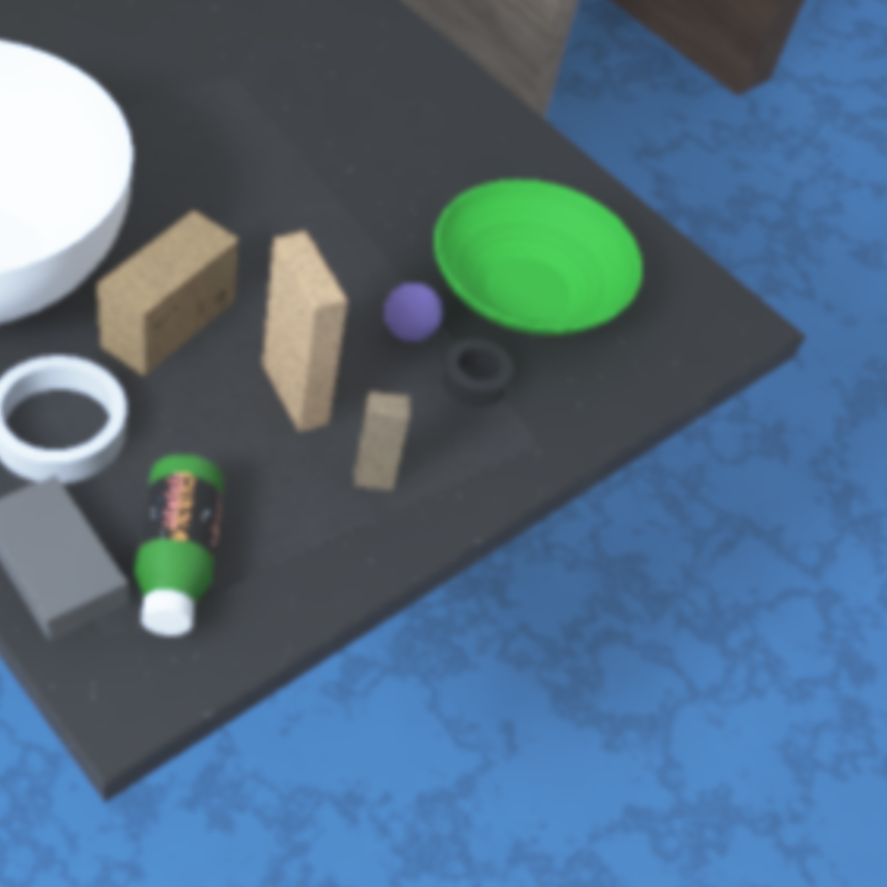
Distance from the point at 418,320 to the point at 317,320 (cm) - 14.4 centimeters
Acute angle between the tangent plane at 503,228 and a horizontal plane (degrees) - 35 degrees
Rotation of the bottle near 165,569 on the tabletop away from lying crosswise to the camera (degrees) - 90 degrees
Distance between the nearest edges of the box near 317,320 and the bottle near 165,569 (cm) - 8.3 centimeters
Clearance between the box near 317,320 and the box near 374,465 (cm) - 4.3 centimeters
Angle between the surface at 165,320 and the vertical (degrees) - 1 degree
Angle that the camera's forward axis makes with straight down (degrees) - 40 degrees
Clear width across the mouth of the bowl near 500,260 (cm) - 15.6 centimeters
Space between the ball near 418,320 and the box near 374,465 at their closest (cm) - 11.4 centimeters
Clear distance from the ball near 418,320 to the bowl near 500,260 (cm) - 1.4 centimeters
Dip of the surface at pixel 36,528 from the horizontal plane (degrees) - 0 degrees
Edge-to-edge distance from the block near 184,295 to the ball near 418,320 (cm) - 11.4 centimeters
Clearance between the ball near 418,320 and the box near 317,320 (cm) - 7.4 centimeters
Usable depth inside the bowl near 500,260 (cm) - 3.9 centimeters
